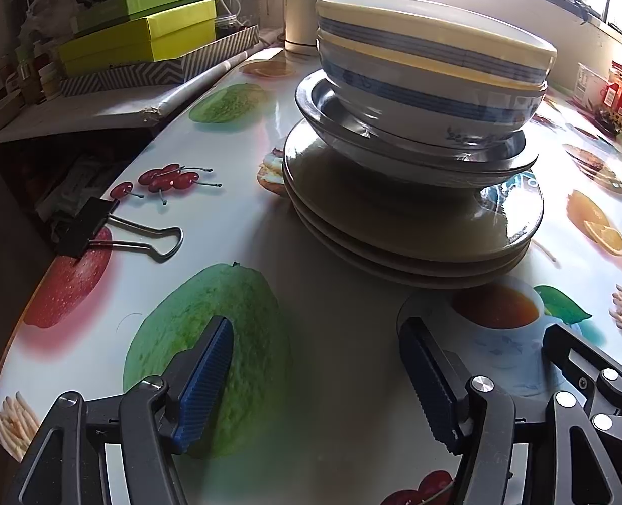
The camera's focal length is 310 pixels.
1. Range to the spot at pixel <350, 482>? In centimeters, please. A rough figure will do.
9
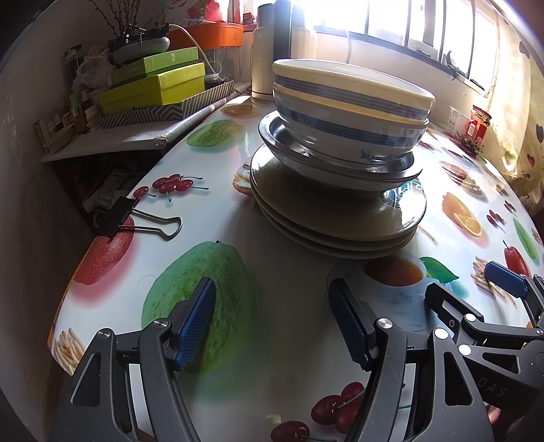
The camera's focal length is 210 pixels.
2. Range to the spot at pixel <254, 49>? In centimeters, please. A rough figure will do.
32
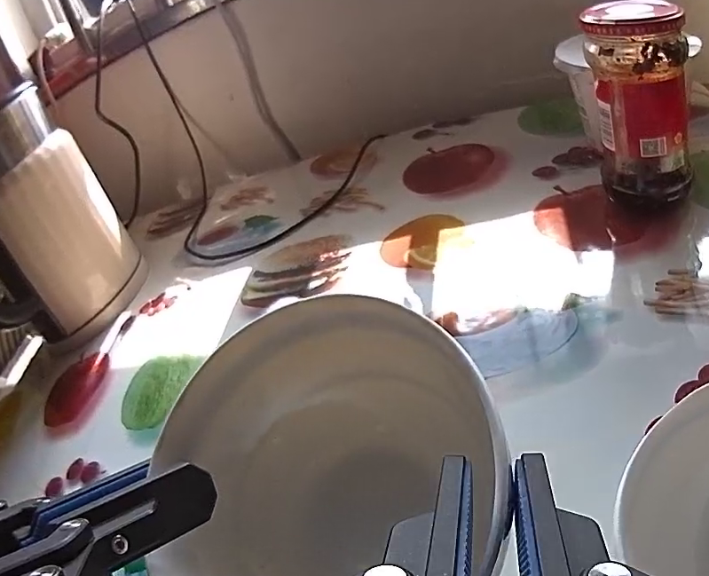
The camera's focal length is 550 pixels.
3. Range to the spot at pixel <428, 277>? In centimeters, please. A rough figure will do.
35
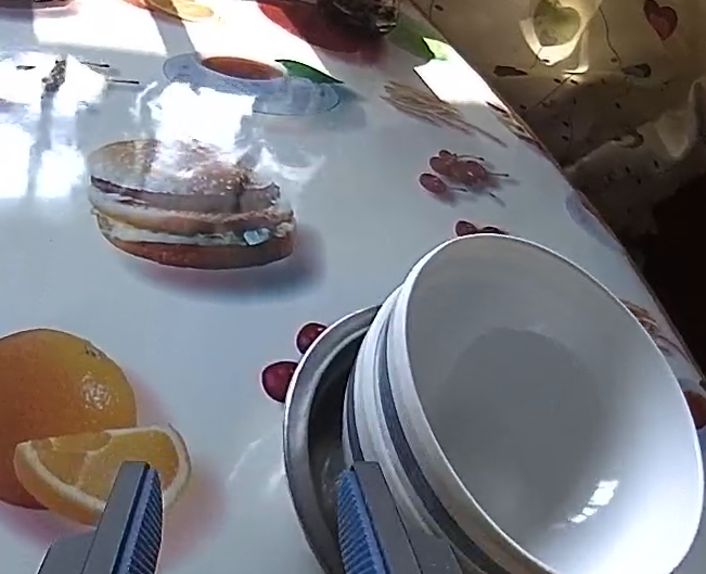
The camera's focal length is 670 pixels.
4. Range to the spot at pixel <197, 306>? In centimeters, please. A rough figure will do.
24
